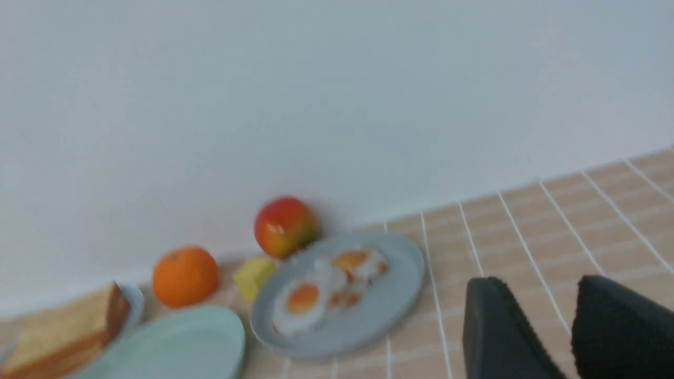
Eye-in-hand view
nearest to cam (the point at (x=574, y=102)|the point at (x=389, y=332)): The point at (x=389, y=332).
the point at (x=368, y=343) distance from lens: 420 mm.
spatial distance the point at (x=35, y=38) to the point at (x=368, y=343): 510 mm.
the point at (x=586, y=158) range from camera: 565 mm.
